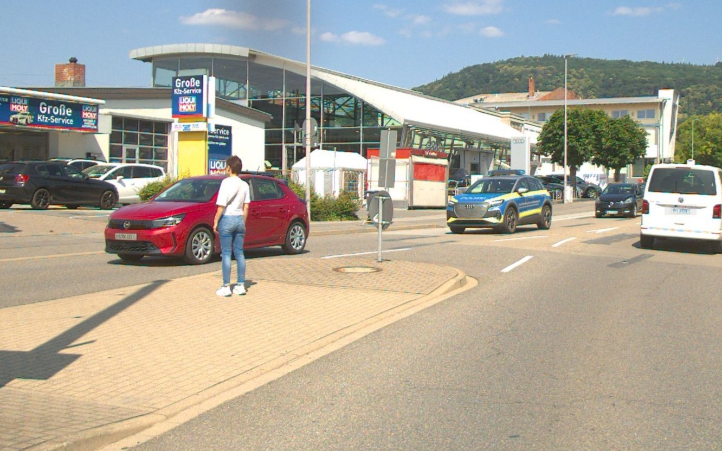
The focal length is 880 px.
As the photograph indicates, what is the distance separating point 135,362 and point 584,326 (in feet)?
15.2

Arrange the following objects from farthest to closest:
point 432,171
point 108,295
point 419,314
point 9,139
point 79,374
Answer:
point 432,171, point 9,139, point 108,295, point 419,314, point 79,374

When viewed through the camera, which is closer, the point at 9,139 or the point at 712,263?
the point at 712,263

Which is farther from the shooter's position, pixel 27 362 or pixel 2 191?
pixel 2 191

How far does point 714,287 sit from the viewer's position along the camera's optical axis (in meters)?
13.1

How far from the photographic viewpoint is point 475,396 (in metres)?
6.50

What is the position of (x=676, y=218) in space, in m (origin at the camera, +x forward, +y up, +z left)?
(19.28, 0.15, -7.10)

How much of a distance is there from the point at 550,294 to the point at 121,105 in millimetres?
31745

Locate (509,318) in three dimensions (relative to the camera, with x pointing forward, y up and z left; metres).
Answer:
(9.81, -1.00, -1.67)

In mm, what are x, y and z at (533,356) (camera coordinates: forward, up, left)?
(7775, -1113, -1544)

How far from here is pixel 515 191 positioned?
24.9 metres

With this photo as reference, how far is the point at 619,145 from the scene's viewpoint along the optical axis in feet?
234

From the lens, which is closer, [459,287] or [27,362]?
[27,362]

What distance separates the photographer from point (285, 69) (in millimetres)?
59111

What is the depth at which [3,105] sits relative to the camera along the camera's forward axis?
31794mm

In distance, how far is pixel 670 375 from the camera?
707 cm

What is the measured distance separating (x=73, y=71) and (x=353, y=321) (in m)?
32.9

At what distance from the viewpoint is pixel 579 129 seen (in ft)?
193

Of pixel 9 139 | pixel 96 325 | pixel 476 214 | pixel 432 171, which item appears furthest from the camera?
pixel 432 171

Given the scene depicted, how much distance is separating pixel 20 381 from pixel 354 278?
5973 mm

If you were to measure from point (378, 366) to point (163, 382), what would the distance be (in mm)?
1749

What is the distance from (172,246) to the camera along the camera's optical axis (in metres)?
14.1

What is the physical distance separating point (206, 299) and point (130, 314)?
3.61 feet
